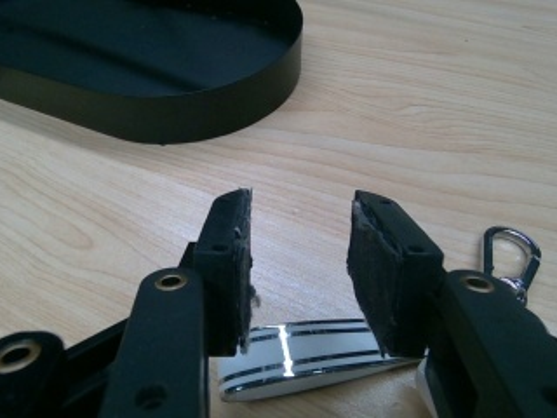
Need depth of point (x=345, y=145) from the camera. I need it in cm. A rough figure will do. Looks like 20cm.
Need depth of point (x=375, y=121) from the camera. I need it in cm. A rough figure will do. Looks like 21cm.
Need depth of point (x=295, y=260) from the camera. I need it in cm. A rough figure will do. Looks like 16cm.
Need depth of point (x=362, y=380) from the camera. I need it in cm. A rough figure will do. Looks like 13cm.
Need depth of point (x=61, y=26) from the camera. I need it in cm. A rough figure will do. Looks like 28cm.
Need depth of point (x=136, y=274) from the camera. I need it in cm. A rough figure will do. Looks like 15cm.
